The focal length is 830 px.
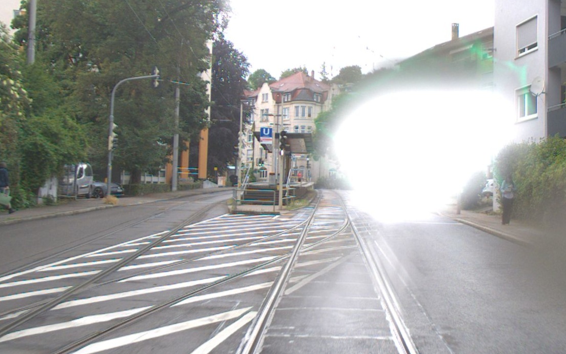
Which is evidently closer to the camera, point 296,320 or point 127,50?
point 296,320

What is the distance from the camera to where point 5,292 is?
424 inches

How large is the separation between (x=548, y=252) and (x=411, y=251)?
10.9ft

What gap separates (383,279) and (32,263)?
6.05 meters

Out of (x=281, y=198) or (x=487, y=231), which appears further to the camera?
(x=281, y=198)

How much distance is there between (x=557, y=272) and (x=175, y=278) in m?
6.77

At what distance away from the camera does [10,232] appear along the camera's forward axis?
73.5ft

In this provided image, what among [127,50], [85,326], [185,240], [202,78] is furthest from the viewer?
[202,78]

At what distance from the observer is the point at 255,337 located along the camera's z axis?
26.0 ft

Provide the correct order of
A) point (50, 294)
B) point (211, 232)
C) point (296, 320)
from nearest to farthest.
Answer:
point (296, 320)
point (50, 294)
point (211, 232)

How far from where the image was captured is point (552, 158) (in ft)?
82.1

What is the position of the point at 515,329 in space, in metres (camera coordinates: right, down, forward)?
(2.44, 1.52, 8.56)

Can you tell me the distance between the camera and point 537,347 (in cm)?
767

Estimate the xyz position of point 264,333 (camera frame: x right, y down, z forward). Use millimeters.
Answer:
(-185, 1489, 8339)

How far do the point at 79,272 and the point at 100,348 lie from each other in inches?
242

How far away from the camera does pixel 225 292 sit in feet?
36.0

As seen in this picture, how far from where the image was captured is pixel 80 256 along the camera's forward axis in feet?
50.2

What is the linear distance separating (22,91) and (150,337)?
26.0 m

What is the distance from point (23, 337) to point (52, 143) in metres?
27.0

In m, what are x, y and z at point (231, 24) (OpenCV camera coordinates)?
(-3.43, -9.70, 55.53)

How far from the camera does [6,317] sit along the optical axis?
8.79 meters

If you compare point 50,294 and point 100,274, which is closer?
point 50,294

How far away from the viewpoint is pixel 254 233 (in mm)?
22323
